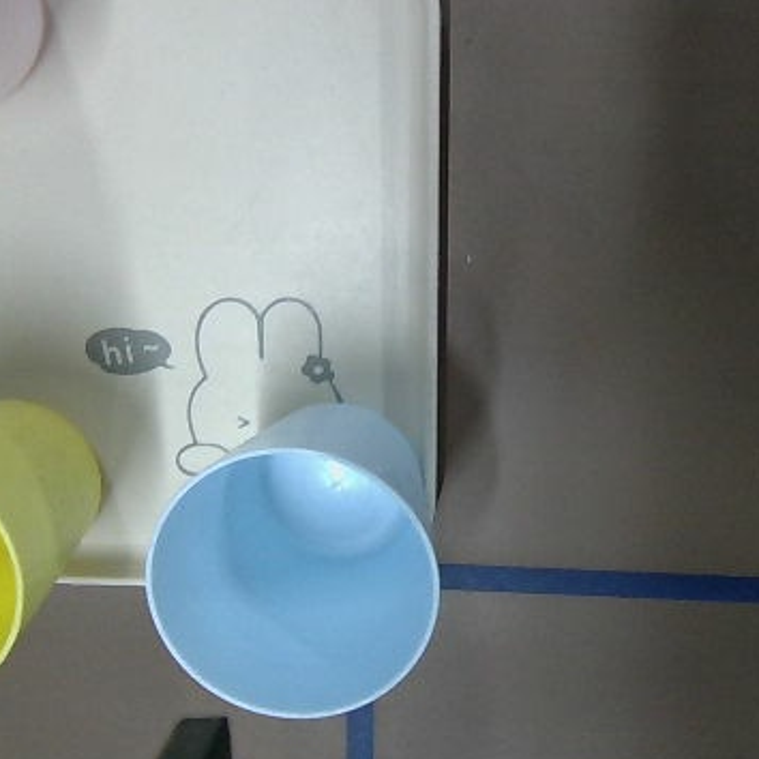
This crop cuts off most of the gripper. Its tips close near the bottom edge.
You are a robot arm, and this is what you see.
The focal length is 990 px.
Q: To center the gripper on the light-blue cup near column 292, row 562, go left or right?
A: left
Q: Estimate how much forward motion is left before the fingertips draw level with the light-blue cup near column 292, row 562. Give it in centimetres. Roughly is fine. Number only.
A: 16
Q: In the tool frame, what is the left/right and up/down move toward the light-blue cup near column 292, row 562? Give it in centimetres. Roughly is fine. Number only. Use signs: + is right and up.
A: [-7, -2]
